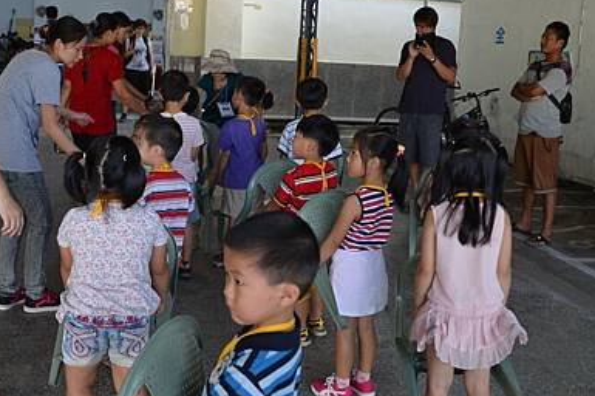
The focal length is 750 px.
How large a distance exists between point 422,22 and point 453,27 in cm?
919

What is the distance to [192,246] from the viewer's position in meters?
5.17

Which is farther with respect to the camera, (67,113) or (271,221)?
(67,113)

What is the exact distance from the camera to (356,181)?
26.7ft

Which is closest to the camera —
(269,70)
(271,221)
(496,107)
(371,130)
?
(271,221)

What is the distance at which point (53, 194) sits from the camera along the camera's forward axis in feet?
22.8

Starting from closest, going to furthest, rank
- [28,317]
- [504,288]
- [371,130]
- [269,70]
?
[504,288], [371,130], [28,317], [269,70]

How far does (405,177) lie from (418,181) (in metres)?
2.88

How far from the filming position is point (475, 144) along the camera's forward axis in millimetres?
2573

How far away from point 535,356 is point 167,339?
2.68m

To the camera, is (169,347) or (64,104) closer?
(169,347)

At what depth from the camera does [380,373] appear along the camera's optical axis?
3.55 metres

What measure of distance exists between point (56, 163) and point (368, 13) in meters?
7.38

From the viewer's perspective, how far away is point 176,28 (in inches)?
503

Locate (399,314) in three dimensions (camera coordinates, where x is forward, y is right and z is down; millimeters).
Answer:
(3257, 434, 498)

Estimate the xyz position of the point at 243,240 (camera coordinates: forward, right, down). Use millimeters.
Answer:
(1634, -118, 92)

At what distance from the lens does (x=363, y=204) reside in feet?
9.71

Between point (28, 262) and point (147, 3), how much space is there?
12571 mm

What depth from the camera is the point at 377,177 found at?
3005 mm

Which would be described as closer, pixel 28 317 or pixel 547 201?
pixel 28 317

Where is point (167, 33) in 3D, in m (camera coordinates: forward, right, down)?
(12.86, -2.26, -2.87)

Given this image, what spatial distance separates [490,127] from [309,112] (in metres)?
6.14

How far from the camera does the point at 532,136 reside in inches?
239
